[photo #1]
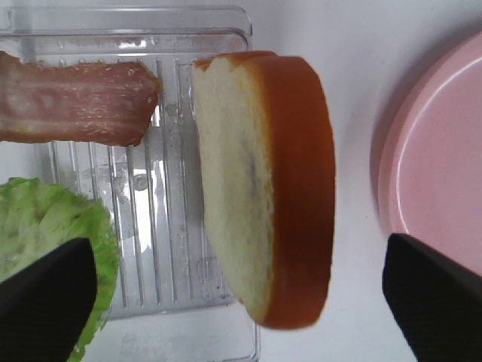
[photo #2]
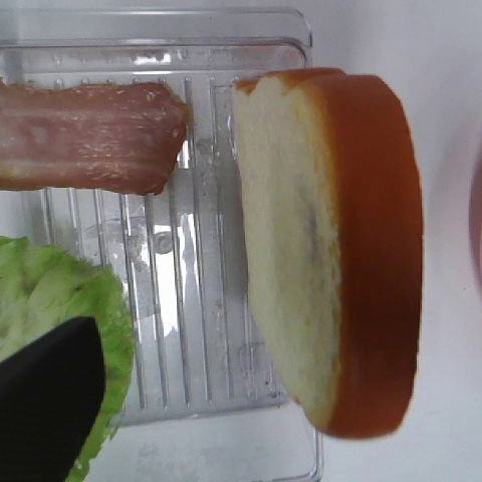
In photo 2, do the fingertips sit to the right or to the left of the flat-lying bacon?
right
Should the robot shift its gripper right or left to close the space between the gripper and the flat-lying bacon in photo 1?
left
